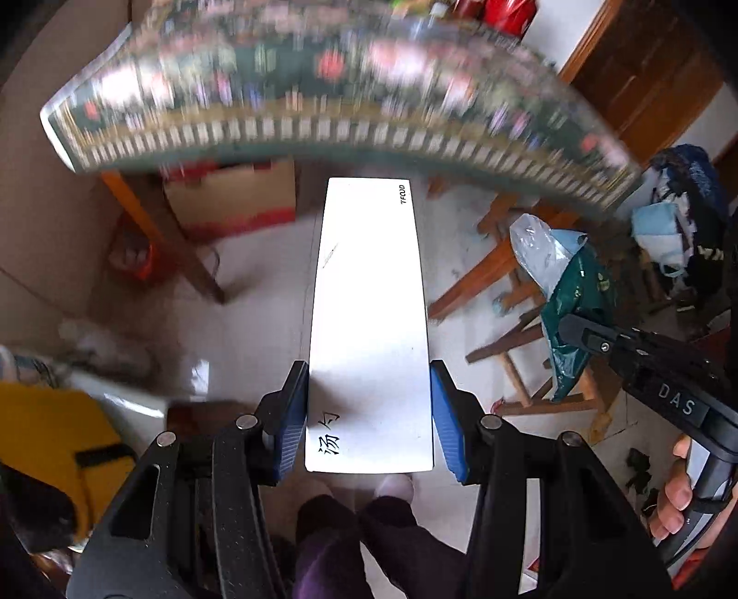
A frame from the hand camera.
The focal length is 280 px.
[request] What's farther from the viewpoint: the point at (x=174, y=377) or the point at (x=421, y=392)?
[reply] The point at (x=174, y=377), it's more distant.
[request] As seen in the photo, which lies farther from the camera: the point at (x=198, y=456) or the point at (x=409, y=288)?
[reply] My answer is the point at (x=409, y=288).
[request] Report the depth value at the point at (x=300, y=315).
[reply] Roughly 32.5 inches from the viewpoint.
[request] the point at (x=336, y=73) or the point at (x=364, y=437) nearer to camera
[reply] That's the point at (x=364, y=437).
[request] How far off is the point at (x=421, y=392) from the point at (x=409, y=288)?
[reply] I get 1.8 inches.
